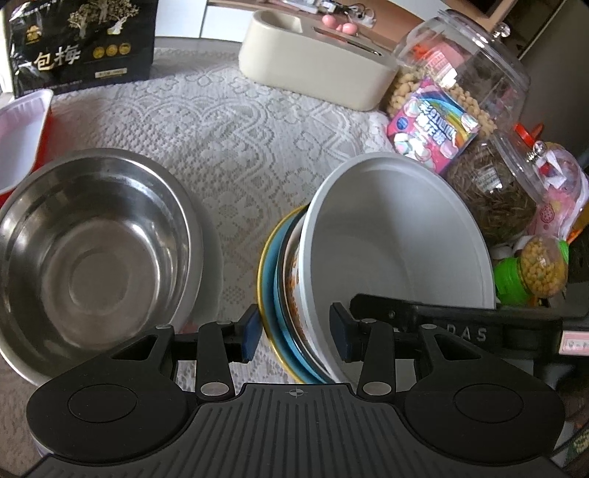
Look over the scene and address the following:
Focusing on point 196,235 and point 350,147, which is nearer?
point 196,235

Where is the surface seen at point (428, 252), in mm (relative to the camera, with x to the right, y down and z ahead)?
(95, 7, 180)

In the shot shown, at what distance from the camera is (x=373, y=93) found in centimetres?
37.9

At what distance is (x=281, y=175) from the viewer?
0.293 metres

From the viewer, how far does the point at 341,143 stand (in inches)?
13.99

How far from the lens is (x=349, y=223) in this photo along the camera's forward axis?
177 mm

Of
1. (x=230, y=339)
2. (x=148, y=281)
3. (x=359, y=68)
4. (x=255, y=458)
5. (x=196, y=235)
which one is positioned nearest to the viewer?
(x=255, y=458)

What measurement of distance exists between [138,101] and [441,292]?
39.0 centimetres

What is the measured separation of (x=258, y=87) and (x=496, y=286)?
442 millimetres

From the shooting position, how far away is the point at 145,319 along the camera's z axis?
173mm

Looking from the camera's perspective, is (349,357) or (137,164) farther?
(137,164)

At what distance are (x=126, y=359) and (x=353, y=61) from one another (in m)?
0.418

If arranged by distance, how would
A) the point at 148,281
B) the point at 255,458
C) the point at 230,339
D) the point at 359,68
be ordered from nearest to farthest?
the point at 255,458 → the point at 230,339 → the point at 148,281 → the point at 359,68

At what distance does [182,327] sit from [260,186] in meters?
0.176

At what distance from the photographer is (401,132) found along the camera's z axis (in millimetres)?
386

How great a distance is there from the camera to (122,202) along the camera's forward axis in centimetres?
18.5

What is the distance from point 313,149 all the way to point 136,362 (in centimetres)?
31.5

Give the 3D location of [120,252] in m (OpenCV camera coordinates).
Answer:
(-0.139, 0.008, 0.186)

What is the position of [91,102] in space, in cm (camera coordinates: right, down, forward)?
(-27.0, -18.6, 25.3)

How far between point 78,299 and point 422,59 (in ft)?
1.835

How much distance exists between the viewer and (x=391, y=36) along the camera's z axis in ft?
4.943

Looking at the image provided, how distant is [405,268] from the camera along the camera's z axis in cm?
19.4

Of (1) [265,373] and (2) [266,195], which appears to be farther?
(2) [266,195]
